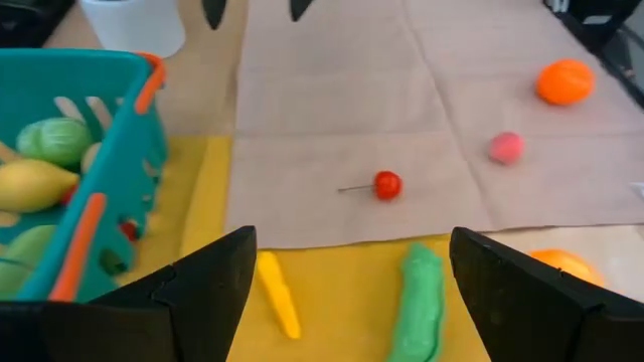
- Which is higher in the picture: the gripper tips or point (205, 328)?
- The gripper tips.
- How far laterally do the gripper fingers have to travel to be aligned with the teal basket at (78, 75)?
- 0.218 m left.
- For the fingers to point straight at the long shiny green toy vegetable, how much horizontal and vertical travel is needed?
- 0.050 m right; 0.102 m down.
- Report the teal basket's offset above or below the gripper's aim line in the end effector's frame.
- 0.049 m up.
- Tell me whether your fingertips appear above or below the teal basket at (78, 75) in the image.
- Below.
